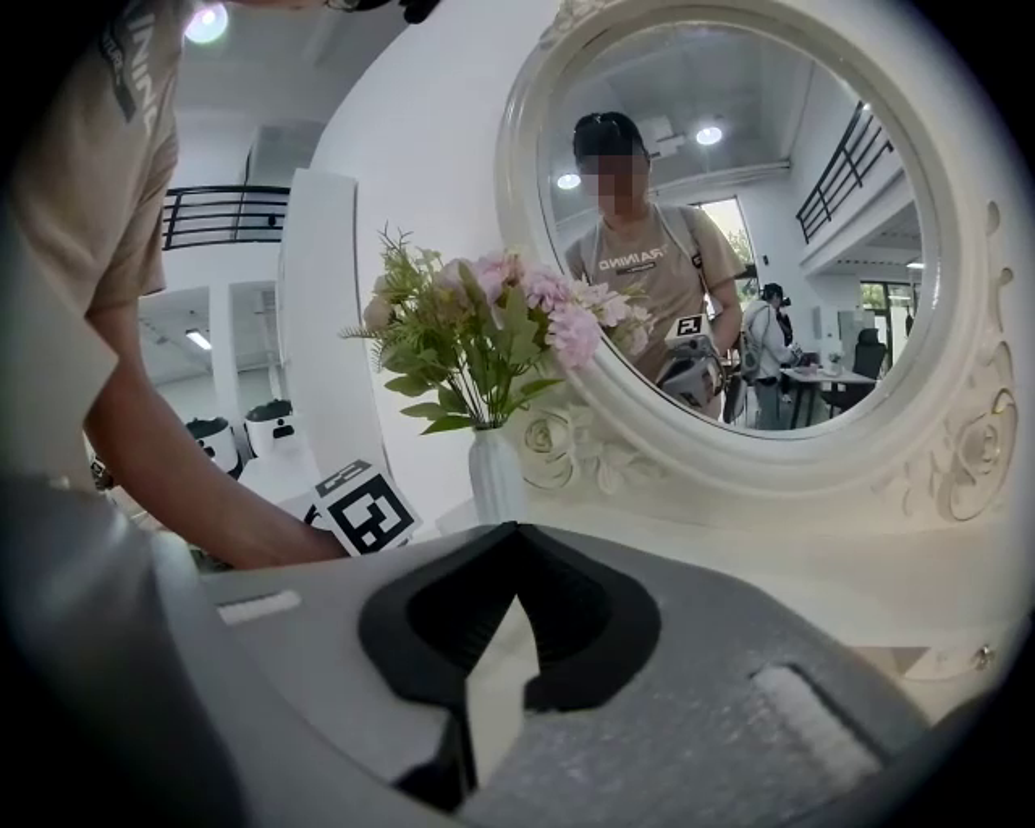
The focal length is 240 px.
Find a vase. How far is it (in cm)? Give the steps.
Location: (502, 502)
Edges: (471, 480), (520, 472)
Apparent size = sqrt((520 - 471)**2 + (480 - 472)**2) = 50 px
Actual size ~ 5.4 cm
Distance = focal length * actual size / apparent size = 240 * 5.4 / 50 = 25.9 cm
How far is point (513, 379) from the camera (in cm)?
24.8
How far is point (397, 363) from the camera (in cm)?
22.9
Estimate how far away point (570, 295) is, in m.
0.167
